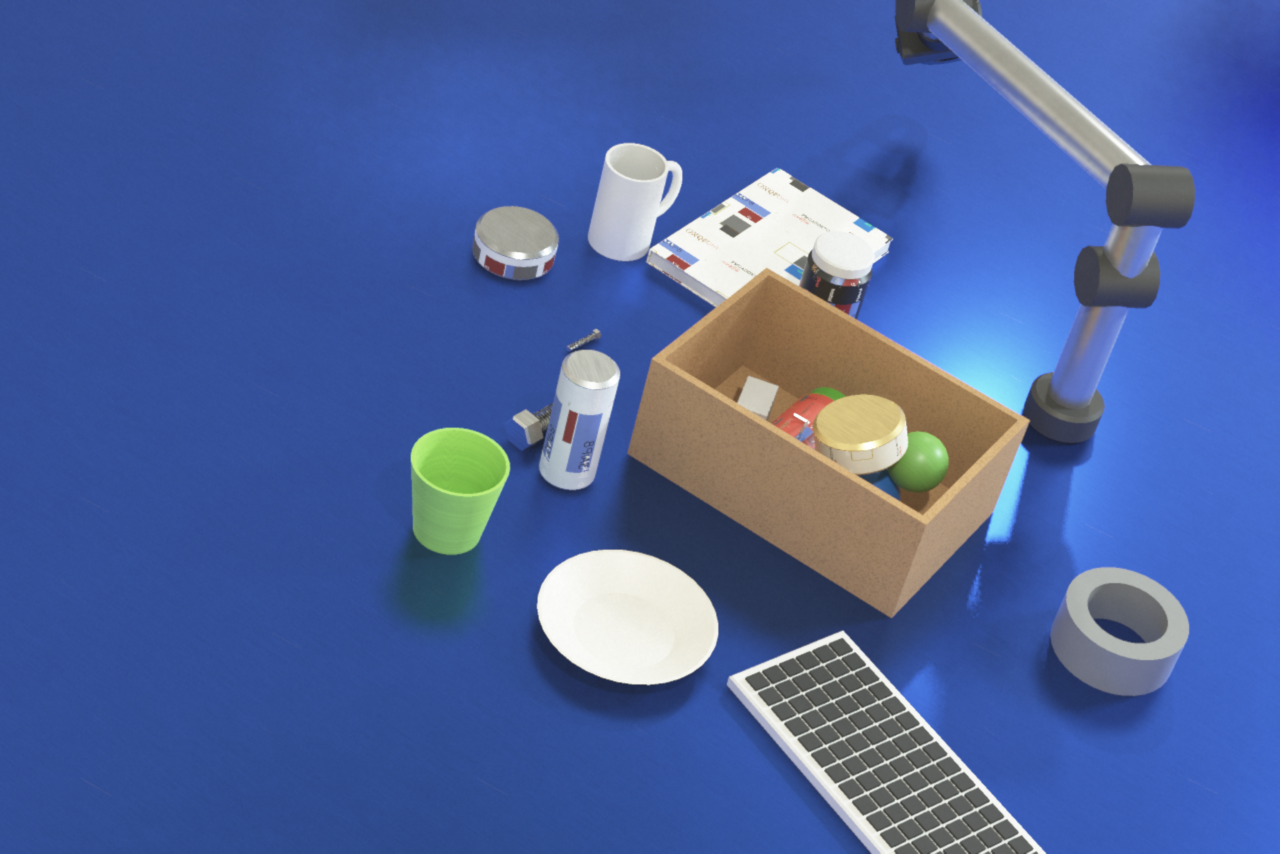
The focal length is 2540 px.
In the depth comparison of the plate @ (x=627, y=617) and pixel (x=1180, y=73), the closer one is the plate @ (x=627, y=617).
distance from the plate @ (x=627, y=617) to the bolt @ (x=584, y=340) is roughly 37 cm
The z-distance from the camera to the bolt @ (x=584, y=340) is 252 cm.
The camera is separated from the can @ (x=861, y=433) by 231 cm.
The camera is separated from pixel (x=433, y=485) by 221 cm.
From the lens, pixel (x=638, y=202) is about 259 cm away.
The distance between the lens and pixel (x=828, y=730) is 218 cm.
